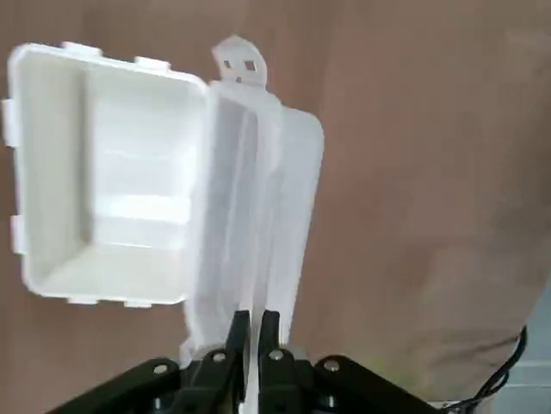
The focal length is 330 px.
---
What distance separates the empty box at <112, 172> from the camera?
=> Around 37.3 cm
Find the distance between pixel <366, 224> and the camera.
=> Around 45.2 cm
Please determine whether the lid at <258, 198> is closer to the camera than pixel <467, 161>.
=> Yes
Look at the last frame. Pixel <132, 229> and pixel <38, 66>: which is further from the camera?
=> Pixel <132, 229>
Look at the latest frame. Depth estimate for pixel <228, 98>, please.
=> Around 18.7 cm
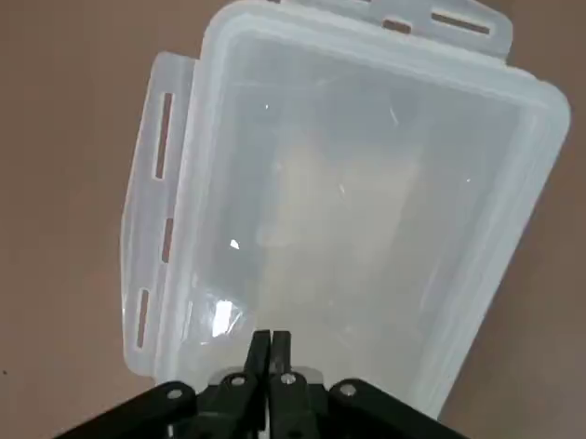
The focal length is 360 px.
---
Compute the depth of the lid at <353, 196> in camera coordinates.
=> Around 25.1 cm
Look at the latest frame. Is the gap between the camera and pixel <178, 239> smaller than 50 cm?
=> Yes
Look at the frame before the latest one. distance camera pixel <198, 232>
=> Around 22.0 cm
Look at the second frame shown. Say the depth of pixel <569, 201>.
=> Around 27.6 cm
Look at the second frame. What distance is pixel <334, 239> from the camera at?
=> Around 25.9 cm
